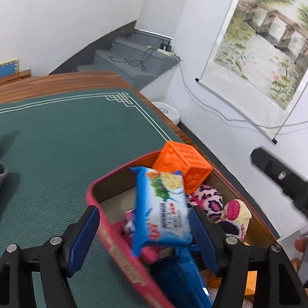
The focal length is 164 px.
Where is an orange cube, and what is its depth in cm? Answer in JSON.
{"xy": [184, 166], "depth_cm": 19.0}
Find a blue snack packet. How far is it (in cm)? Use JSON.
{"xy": [163, 212], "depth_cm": 12.9}
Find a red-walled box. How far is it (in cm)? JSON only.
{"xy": [112, 241], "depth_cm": 13.7}
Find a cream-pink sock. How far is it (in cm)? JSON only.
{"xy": [235, 212], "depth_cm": 17.6}
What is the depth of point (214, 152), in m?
1.266
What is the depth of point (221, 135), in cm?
115.6
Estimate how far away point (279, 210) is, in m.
0.891
